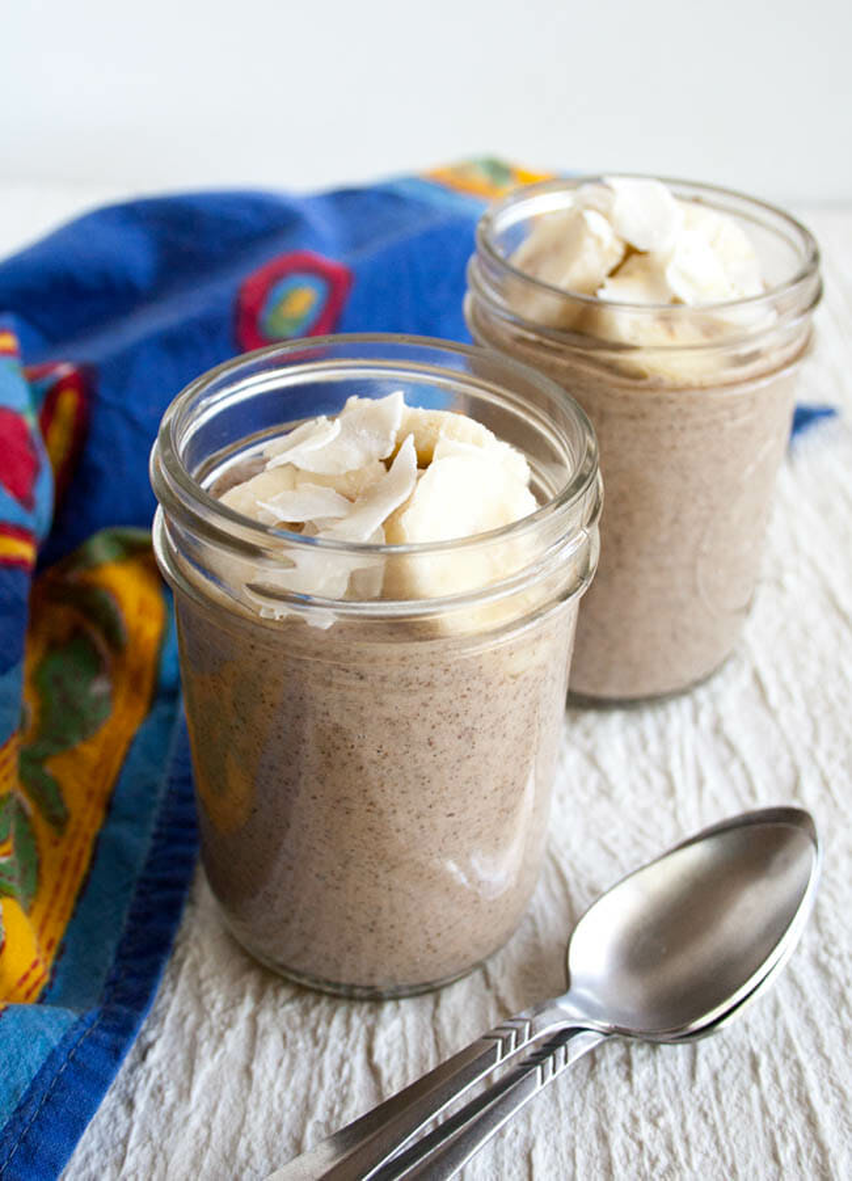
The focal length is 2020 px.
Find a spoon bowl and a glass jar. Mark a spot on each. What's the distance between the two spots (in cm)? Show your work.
Spoon bowl: at (694, 928), depth ≈ 35.8 cm
Glass jar: at (372, 682), depth ≈ 31.3 cm
Offset across the image ≈ 7.2 cm
Depth offset = 35.8 - 31.3 = 4.5 cm
Total distance = sqrt(offset across the image^2 + depth offset^2) = sqrt(7.2^2 + 4.5^2) = 8.5 cm
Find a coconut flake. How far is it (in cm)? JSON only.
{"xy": [358, 435], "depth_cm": 32.9}
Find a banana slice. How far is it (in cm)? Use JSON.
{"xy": [454, 514], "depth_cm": 31.6}
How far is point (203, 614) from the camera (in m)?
0.324
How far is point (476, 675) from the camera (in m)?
0.318
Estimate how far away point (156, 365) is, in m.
0.478
